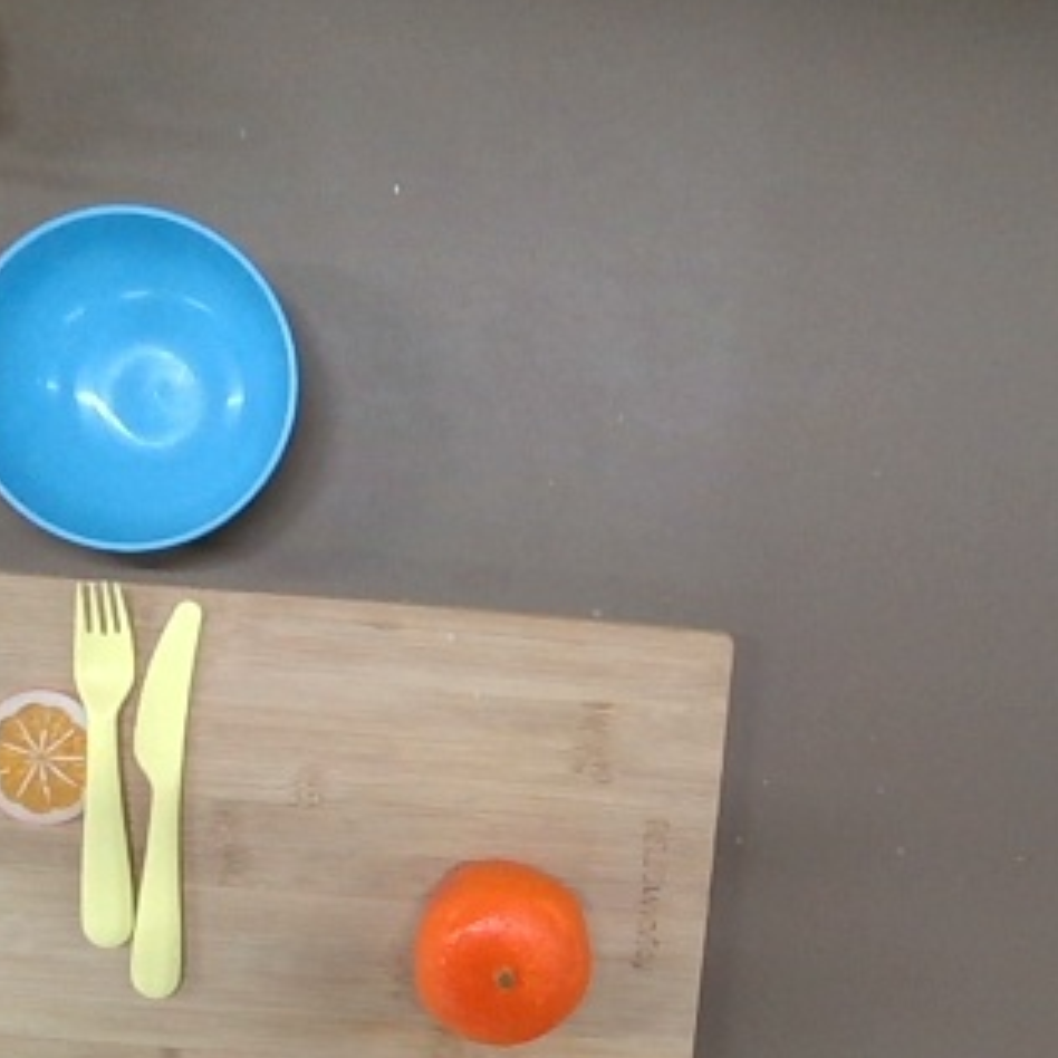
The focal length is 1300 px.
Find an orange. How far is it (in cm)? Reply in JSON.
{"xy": [503, 952], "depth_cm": 51.3}
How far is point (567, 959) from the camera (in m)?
0.517
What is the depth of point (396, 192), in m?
0.557
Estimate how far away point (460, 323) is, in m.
0.563
